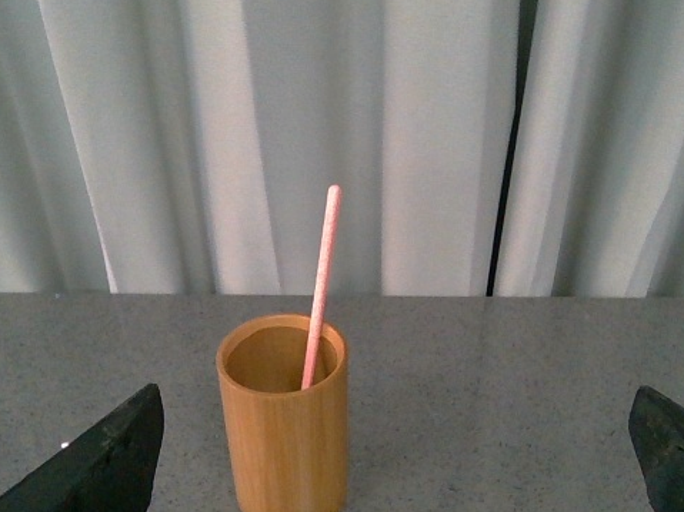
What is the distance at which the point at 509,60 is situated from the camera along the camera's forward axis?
21.01 inches

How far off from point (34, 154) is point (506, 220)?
1.741ft

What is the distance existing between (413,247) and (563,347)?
0.185 metres

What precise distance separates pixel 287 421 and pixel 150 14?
414 mm

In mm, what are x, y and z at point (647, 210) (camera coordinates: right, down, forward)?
(317, -47, 590)

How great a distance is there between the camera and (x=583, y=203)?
635mm

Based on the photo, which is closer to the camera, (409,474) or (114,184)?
(409,474)

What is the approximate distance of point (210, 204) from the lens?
24.48 inches

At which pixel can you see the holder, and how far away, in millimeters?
(283, 427), 326 millimeters

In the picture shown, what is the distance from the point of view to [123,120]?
55.8cm

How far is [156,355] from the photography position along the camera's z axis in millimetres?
558

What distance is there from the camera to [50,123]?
613 mm

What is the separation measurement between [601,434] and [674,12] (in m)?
0.376

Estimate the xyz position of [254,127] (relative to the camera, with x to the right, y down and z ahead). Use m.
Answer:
(-0.084, -0.123, 0.549)

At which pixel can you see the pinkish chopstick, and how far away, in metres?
(323,280), 0.368 metres

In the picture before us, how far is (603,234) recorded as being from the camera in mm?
635

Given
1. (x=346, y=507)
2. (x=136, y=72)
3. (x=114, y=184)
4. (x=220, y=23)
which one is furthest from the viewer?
(x=114, y=184)

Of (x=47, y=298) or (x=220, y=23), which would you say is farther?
(x=47, y=298)

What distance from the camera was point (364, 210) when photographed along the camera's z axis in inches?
25.00
